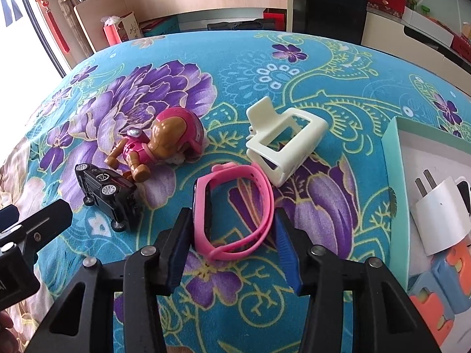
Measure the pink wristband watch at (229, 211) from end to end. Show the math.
True size ≈ 4.8 cm
Opposite edges: (192, 211), (273, 211)
Size in the image = 273 − 192 = 81 px
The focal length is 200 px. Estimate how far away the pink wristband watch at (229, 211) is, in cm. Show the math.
Depth = focal length × true size / size in the image = 200 × 4.8 / 81 = 11.9 cm
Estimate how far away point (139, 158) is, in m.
0.131
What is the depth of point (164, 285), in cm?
6.2
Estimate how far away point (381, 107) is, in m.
0.158
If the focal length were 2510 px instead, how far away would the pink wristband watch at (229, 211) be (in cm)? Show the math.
Depth = focal length × true size / size in the image = 2510 × 4.8 / 81 = 148.7 cm
